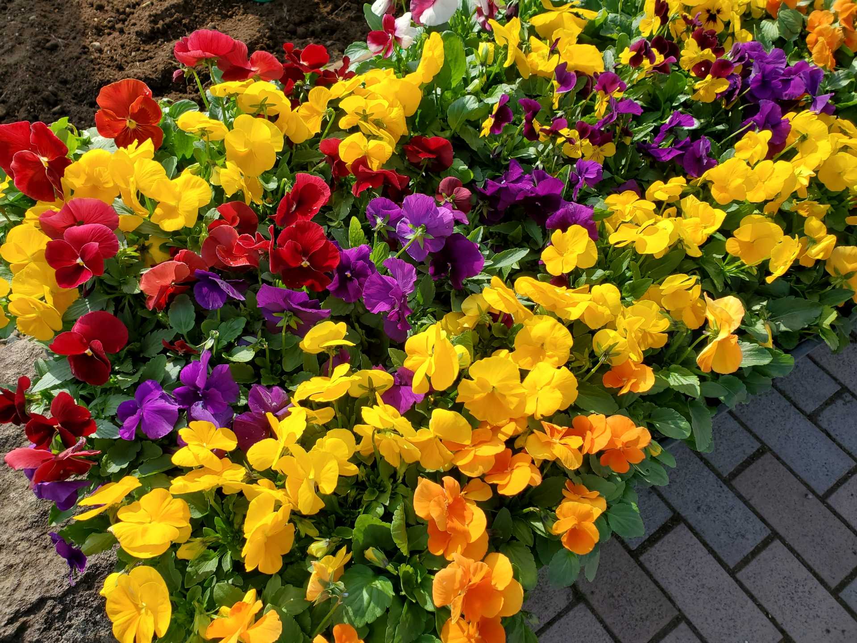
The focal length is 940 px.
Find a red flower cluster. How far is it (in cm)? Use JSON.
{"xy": [92, 345], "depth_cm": 65.2}
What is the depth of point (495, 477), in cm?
66.4
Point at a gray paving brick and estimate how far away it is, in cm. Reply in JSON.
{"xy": [712, 507], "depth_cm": 99.9}
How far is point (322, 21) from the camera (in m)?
1.35
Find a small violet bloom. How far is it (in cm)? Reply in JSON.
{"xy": [147, 412], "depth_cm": 66.2}
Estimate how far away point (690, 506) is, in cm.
99.7
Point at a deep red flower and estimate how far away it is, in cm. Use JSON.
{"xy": [52, 462], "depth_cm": 63.5}
